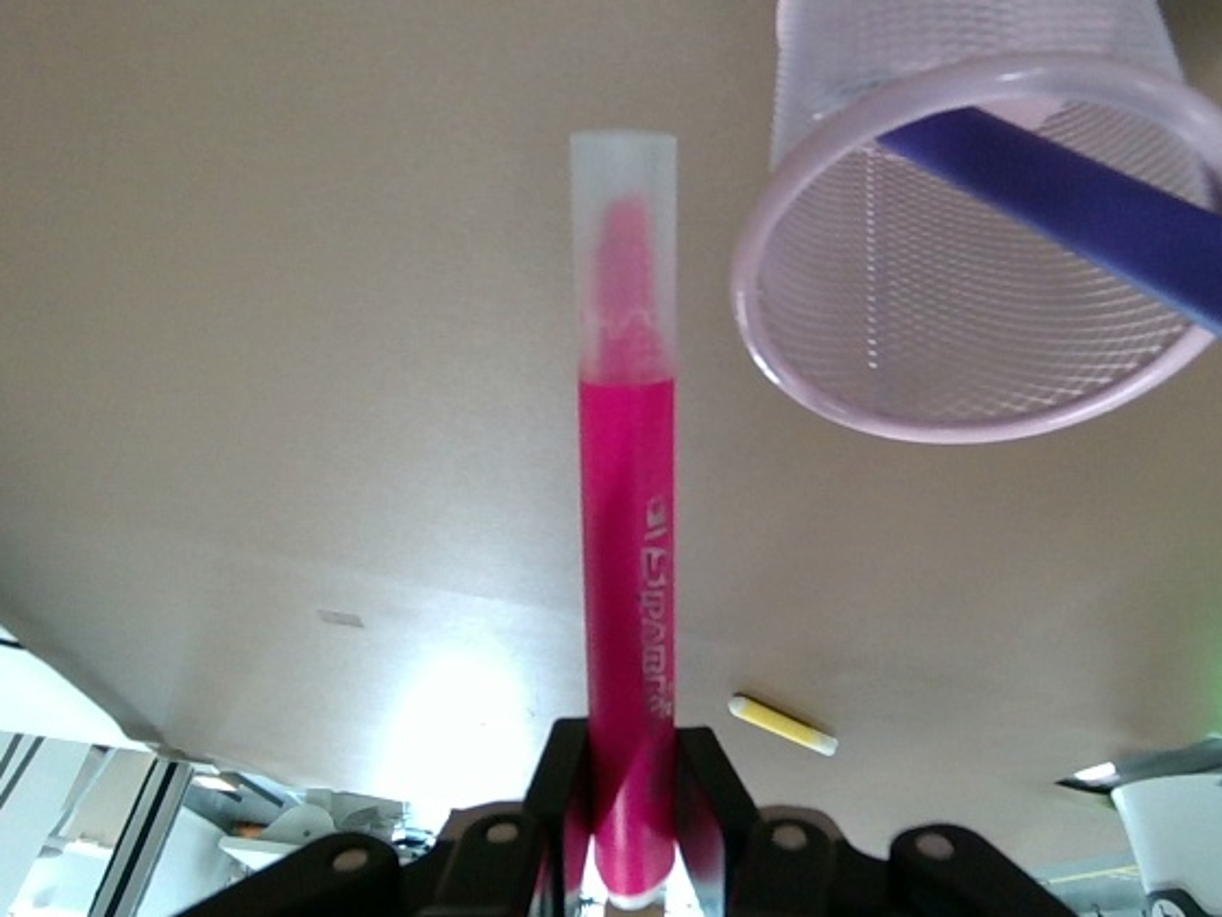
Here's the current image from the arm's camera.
The magenta-pink pen at pixel [626, 508] lies at roughly 12.8 cm from the camera.
Of the pink holder and the purple pen at pixel [1090, 201], the one sitting further away is the pink holder.
The estimated width of the magenta-pink pen at pixel [626, 508] is 1.4 cm.
Taking depth into account, the magenta-pink pen at pixel [626, 508] and the purple pen at pixel [1090, 201] are 8.7 cm apart.
